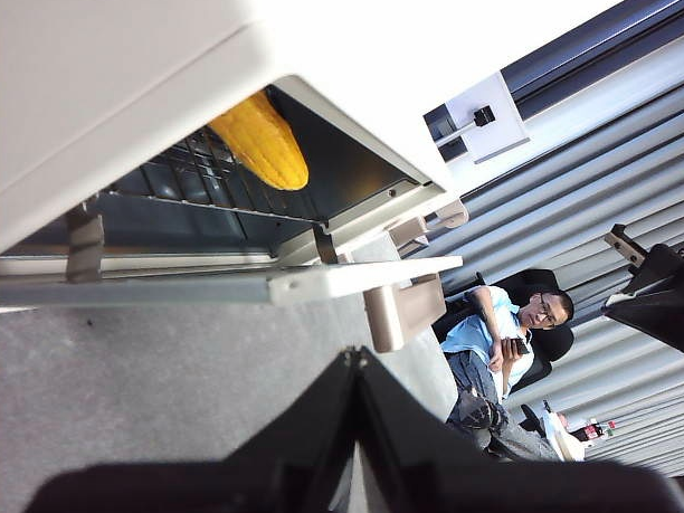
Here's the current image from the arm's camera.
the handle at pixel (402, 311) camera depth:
0.225 m
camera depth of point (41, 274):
0.237 m
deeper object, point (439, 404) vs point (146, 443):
Point (439, 404)
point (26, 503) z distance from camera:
0.222 m
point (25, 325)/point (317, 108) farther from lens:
Point (25, 325)
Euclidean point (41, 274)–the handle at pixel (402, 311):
0.166 m
